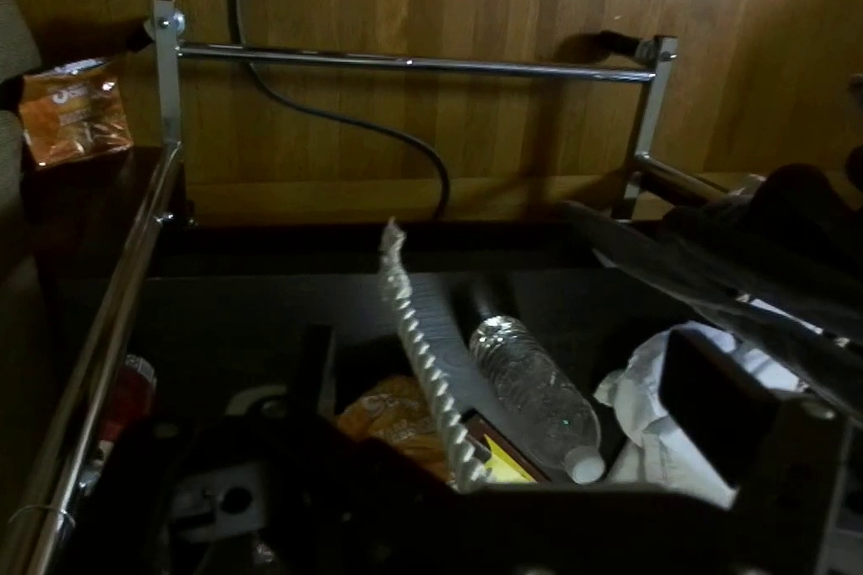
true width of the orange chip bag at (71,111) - 12.8 cm.
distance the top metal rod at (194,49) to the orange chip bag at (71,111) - 19.2 cm.
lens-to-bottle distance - 51.2 cm.
